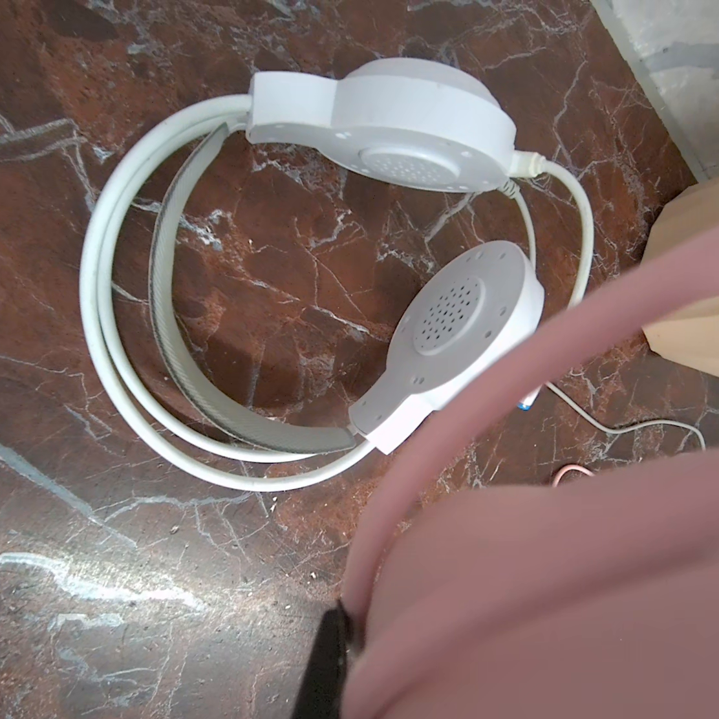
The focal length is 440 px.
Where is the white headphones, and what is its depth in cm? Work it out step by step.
Position in the image: (407, 122)
Endpoints: (120, 412), (499, 106)
Size in pixels = sqrt((499 - 120)^2 + (412 - 106)^2) = 487 px
True size ≈ 20.7 cm
Distance = focal length * true size / size in pixels = 440 * 20.7 / 487 = 18.7 cm
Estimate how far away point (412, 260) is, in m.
0.294
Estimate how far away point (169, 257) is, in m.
0.199
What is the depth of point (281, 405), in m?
0.272
